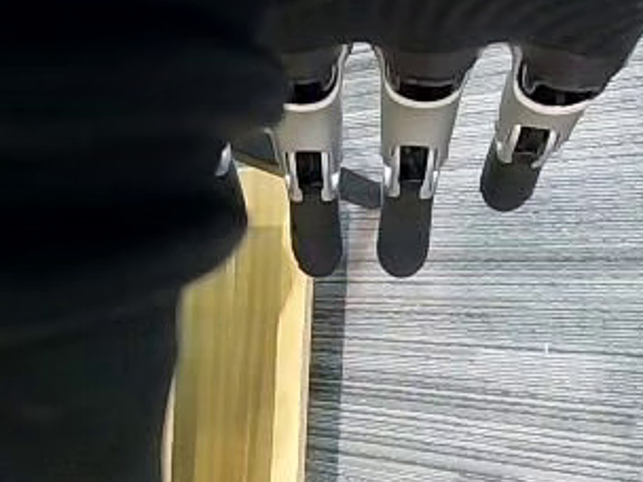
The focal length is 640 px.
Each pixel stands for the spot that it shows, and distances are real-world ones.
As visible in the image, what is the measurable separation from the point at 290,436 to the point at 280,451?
1.8cm

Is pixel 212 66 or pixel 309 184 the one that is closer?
pixel 212 66

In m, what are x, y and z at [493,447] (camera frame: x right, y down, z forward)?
(0.166, 0.198, 0.592)

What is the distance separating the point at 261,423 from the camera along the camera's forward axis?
614 millimetres

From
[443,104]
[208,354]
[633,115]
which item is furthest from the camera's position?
[208,354]

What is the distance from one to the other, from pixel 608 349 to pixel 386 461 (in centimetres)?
25.4

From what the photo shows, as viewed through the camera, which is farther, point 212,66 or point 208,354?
point 208,354

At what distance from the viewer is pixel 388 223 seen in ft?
0.57

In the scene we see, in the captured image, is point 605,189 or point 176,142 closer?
point 176,142

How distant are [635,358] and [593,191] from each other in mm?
154

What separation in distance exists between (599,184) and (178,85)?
58.1cm

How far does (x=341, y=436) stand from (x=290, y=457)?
99 mm

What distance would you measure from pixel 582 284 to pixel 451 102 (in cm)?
48.6

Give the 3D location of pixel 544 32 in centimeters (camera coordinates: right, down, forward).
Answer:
(2.8, -2.6, 8.0)

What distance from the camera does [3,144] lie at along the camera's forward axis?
46 mm

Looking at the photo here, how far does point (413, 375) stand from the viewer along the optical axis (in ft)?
2.12

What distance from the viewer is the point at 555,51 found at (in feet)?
0.29

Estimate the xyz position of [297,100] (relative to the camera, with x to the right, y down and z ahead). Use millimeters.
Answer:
(-4, -26, 123)

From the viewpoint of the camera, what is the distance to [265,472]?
607mm

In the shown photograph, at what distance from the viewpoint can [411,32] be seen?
0.248ft

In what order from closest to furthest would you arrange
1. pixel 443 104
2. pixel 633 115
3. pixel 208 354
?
pixel 443 104 → pixel 633 115 → pixel 208 354

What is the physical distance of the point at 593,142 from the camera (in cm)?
57.5

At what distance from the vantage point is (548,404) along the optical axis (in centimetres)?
57.0
